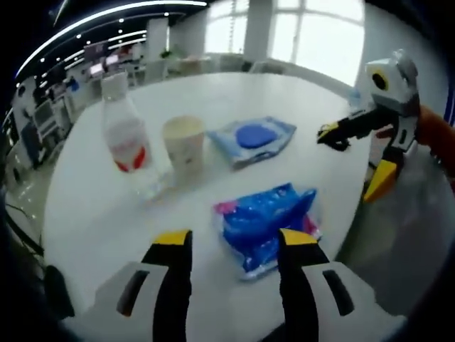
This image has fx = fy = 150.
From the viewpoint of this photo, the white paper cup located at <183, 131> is 0.199 m away.
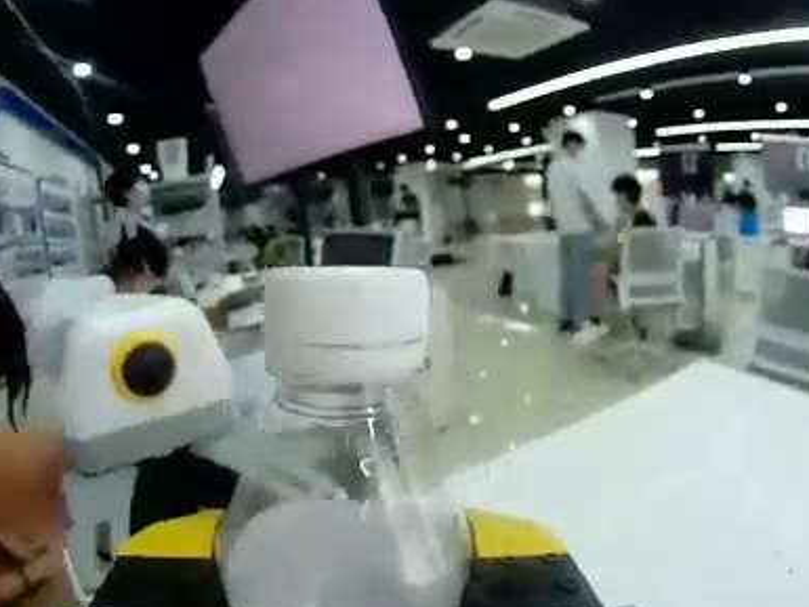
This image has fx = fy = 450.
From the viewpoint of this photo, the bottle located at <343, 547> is 0.075 m away.
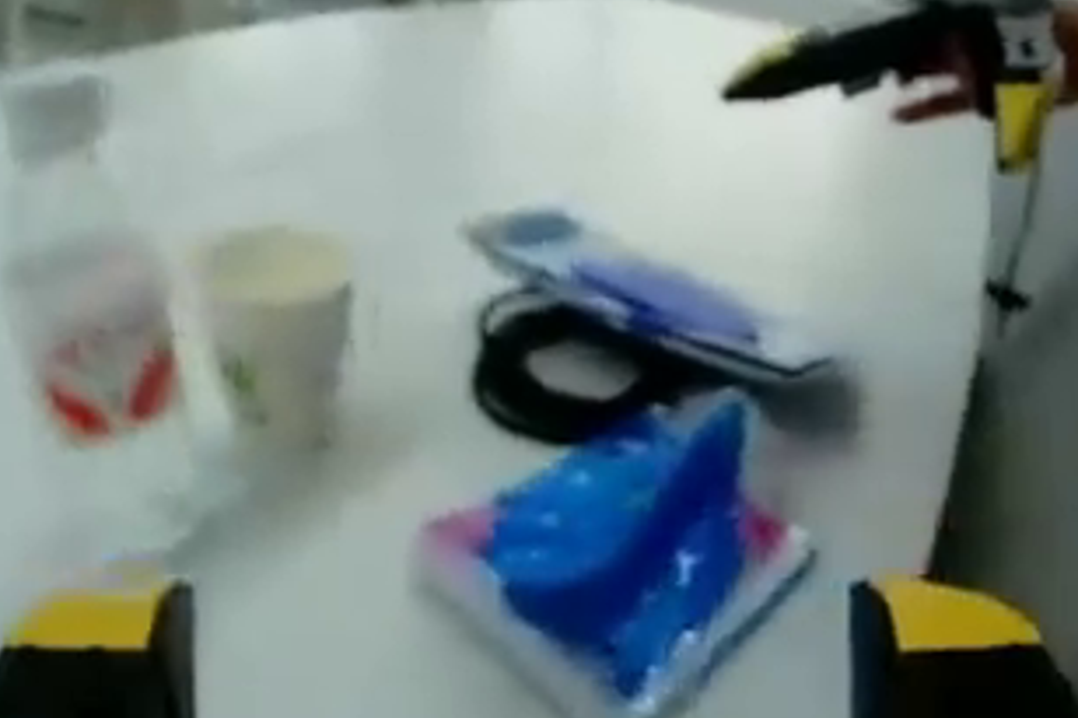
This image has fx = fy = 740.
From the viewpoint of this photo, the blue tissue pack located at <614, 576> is 0.230 m away.
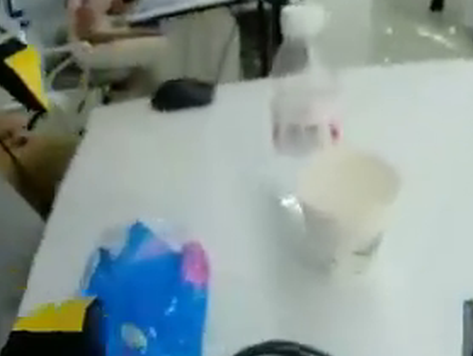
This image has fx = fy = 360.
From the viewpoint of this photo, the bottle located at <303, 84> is 0.263 m away.
